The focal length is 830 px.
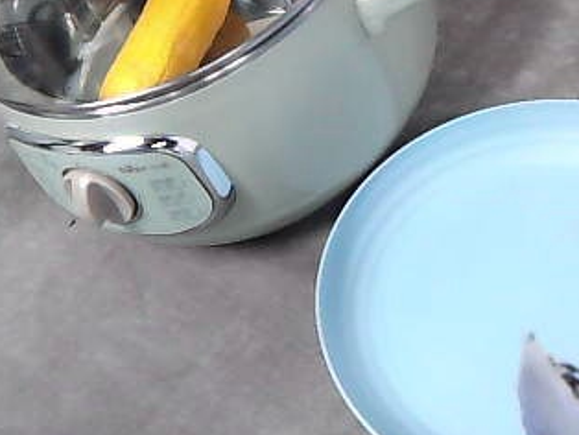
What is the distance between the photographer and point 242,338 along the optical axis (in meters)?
0.436

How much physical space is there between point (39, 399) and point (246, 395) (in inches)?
4.86

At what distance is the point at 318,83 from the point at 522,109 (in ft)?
0.382

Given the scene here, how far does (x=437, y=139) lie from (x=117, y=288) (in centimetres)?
20.0

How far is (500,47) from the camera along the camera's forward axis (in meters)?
0.486

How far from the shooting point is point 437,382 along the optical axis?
1.266ft

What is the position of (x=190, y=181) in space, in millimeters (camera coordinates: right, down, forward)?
(-46, -17, 386)

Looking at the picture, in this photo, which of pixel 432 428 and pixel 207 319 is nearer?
pixel 432 428

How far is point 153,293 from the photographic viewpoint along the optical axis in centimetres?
46.9

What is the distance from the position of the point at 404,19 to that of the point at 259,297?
162 millimetres

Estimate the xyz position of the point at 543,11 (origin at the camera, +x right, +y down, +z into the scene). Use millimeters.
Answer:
(146, -119, 490)

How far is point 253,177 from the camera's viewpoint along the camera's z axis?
0.397 m

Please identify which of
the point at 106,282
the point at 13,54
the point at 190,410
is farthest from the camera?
the point at 106,282

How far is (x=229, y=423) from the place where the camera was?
41.1 cm

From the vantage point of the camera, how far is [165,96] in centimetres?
35.4

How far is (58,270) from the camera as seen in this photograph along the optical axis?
0.502 meters

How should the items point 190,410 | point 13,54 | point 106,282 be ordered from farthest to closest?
point 106,282 → point 13,54 → point 190,410

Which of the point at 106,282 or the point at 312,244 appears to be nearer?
the point at 312,244

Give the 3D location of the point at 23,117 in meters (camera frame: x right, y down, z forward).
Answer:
(-0.126, -0.047, 0.385)

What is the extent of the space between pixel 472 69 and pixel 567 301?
157 mm

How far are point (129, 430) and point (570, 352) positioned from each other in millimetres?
218

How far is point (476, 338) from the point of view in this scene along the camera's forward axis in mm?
392

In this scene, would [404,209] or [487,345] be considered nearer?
[487,345]
